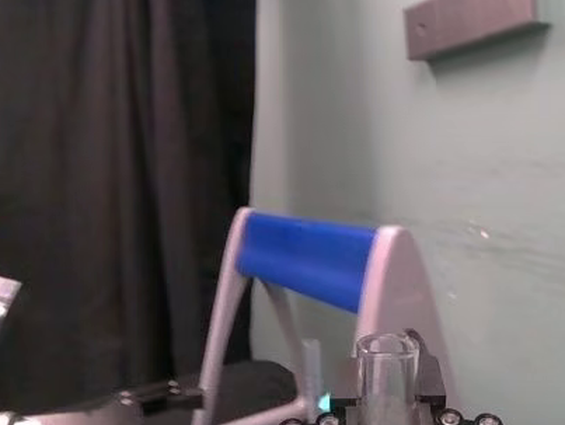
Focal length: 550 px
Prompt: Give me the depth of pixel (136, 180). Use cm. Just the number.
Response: 113.8

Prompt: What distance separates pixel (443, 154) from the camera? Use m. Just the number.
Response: 0.884

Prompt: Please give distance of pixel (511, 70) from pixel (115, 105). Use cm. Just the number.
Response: 79.0

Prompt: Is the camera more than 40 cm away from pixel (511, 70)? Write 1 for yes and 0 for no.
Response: 1

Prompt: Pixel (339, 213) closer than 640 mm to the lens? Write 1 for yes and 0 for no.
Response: 0

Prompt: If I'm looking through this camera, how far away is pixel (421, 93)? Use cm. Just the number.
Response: 91.8

